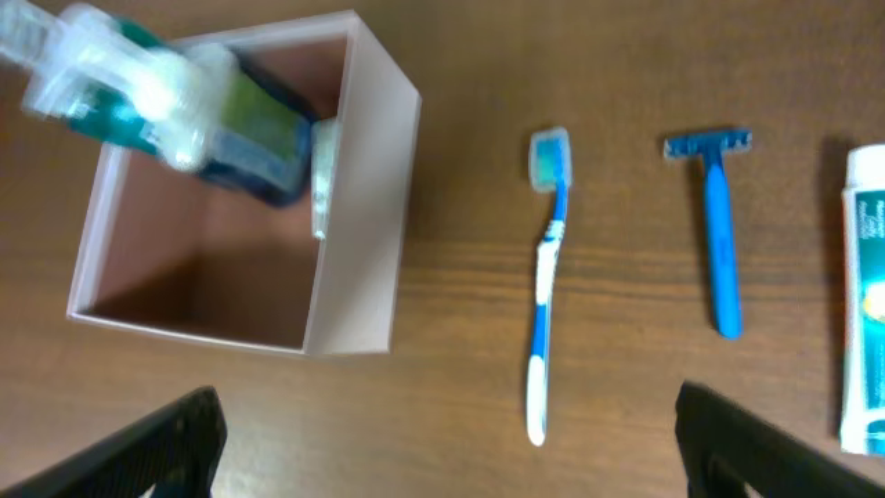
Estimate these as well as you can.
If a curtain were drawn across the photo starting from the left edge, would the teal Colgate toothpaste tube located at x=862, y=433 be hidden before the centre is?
no
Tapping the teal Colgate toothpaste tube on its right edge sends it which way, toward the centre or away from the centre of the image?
toward the centre
